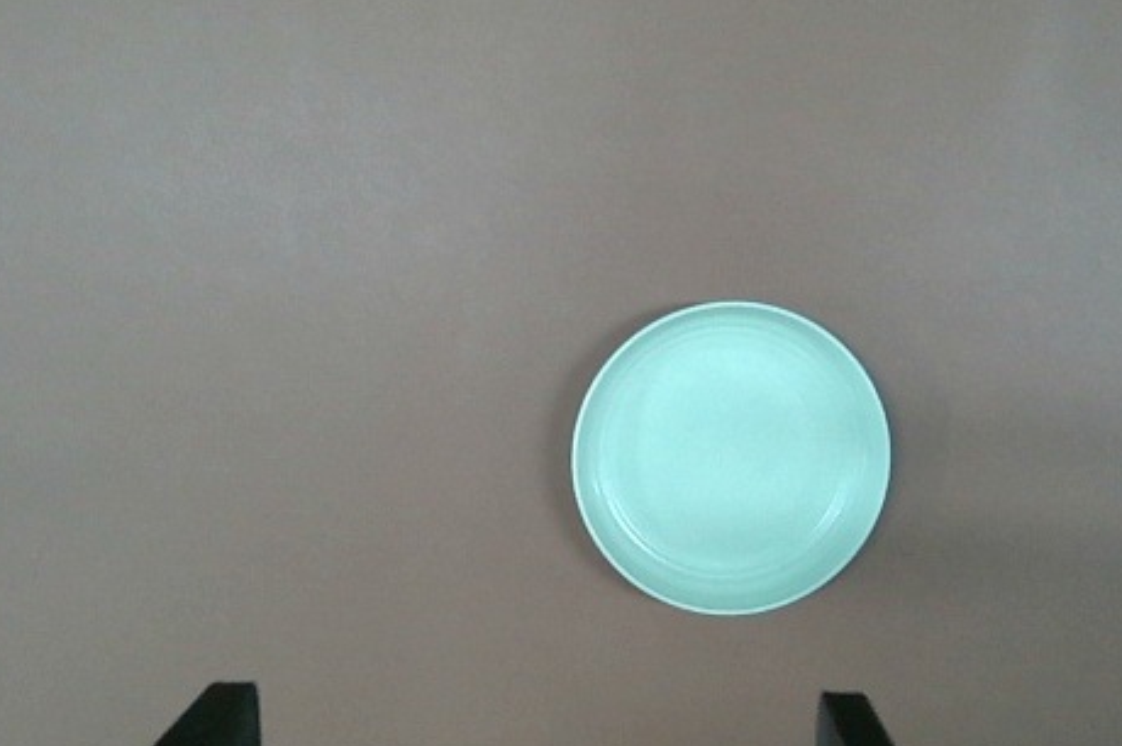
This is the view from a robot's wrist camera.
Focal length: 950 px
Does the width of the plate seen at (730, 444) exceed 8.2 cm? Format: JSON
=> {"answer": true}
